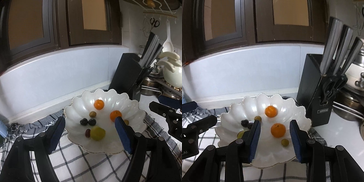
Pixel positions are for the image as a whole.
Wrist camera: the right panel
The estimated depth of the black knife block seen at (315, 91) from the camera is 10 inches.
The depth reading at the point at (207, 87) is 16 inches.
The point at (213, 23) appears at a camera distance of 15 inches.
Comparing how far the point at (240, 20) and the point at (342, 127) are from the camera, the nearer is the point at (342, 127).
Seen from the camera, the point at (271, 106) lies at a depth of 14 inches.
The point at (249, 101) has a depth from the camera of 15 inches.
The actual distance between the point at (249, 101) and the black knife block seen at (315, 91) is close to 10 inches.
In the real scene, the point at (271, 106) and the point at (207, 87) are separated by 13 inches, point to point.
